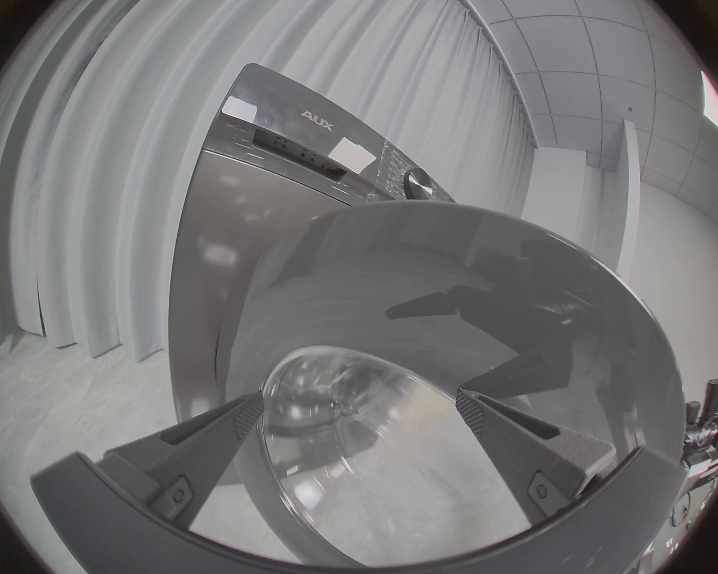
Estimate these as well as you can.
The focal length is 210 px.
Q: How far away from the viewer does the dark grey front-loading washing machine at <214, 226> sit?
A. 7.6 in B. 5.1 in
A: A
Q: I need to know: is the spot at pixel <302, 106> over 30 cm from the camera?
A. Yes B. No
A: B
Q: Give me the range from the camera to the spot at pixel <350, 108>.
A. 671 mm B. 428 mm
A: A
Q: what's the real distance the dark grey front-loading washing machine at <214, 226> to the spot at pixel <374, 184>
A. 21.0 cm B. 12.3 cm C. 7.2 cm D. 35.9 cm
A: A
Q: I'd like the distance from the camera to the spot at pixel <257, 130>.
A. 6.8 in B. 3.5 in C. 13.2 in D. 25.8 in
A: A
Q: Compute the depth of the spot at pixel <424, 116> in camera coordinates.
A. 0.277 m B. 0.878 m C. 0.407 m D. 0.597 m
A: B
